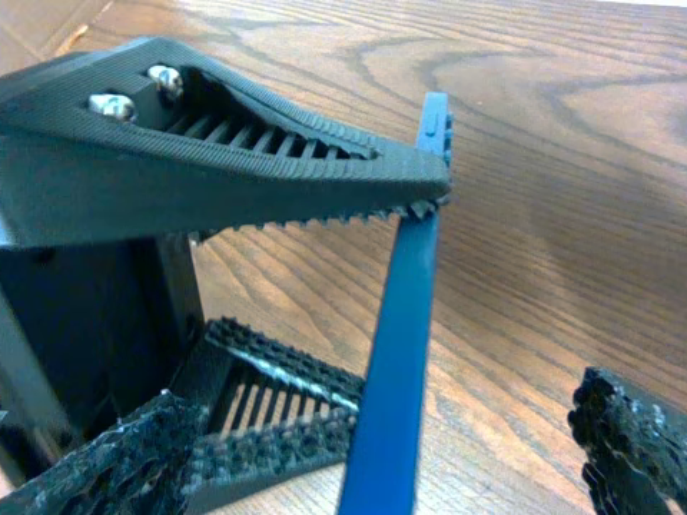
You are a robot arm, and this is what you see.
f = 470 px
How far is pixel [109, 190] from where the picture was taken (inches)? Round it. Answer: Around 3 inches.
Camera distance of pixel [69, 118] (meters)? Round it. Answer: About 0.07 meters.
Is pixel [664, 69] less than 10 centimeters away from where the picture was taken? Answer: Nope.
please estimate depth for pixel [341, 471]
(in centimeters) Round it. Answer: The depth is 28 centimeters.
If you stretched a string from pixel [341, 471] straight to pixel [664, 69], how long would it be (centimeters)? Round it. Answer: Estimated: 35 centimeters.
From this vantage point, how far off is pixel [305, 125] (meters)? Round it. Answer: 0.10 meters, roughly.
